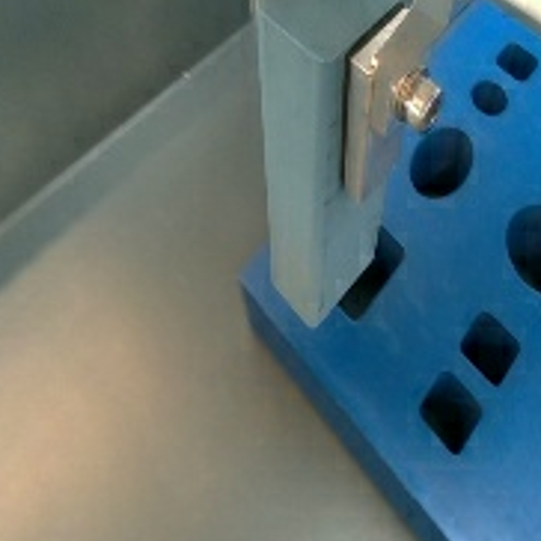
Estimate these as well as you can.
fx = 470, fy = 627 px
1. Would you say pixel column 399, row 69 or pixel column 236, row 236 is farther from the camera?
pixel column 236, row 236
2. Report the depth value at pixel column 236, row 182. Give it in centimetres. Round it.
33
3. depth of pixel column 7, row 503
Give it in centimetres. Round it.
26
4. Need depth of pixel column 37, row 283 from the camera. Give it in centimetres. Round it.
31
5. Depth reading at pixel column 346, row 480, in centimetres? Round it.
25
6. Work out how far pixel column 153, row 52 is from the camera's viewpoint. Give it in centimetres. Round it.
34
